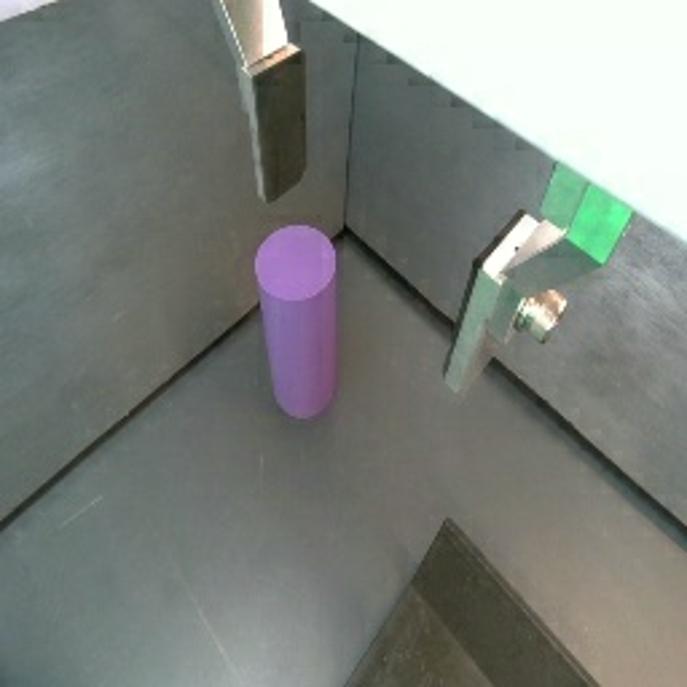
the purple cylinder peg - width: 4 centimetres
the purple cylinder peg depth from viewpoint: 26 centimetres
